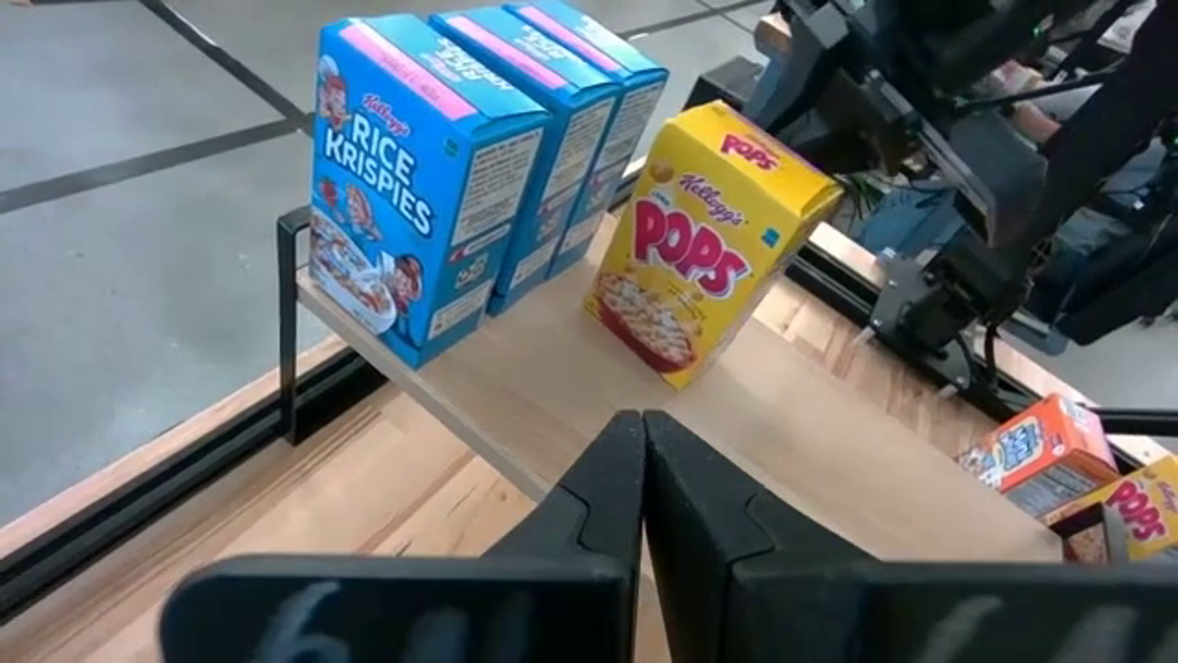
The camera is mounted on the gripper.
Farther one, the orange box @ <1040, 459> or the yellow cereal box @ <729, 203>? The orange box, by depth.
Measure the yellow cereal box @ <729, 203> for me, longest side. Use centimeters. Maybe 12 centimeters.
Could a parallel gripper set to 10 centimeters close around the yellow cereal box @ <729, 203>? yes
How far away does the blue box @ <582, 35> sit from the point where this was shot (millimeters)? About 269 millimeters.
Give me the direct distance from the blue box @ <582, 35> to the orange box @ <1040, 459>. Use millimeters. 492 millimeters
